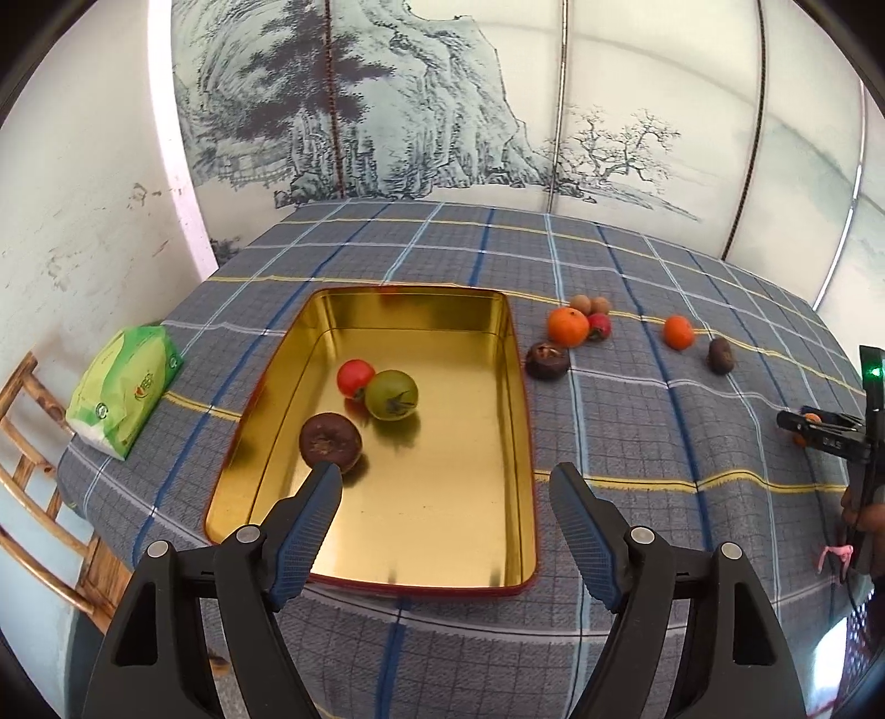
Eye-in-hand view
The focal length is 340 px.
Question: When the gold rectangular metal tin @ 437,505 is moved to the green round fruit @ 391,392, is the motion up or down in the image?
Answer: up

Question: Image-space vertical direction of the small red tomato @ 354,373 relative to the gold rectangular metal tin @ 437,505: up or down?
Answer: up

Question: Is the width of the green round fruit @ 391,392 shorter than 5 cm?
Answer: yes

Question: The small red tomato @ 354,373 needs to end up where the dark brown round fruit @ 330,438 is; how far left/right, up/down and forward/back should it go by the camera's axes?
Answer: left 0.6 cm, down 4.2 cm, back 4.2 cm

